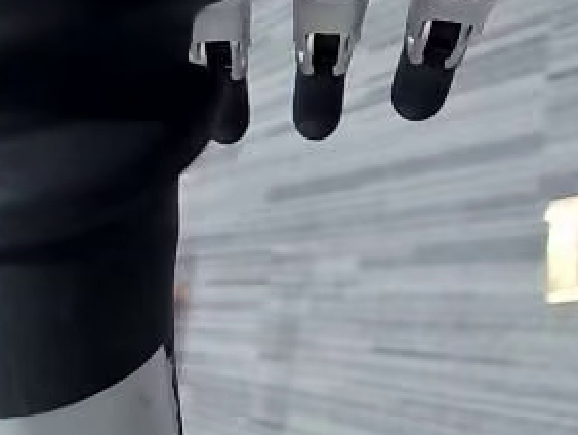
### Any idea how far the spot at (345,257) is from the spot at (355,27)? Answer in metres. Return JSON.
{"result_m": 0.823}

### Any idea how far the spot at (111,312) is from the spot at (290,362)? Answer in metres. Return JSON.
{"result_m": 0.974}

### Any idea how far the spot at (554,331) is from the spot at (236,372)? Answer in metres. Return JSON.
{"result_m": 0.597}

### Work out how far the spot at (290,362) is from the camera's viewpoint. Answer in metres. Return JSON.
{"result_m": 1.010}

### Tell me: the spot at (355,27) or the spot at (345,257), which is nearer the camera? Return JSON.
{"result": "spot at (355,27)"}

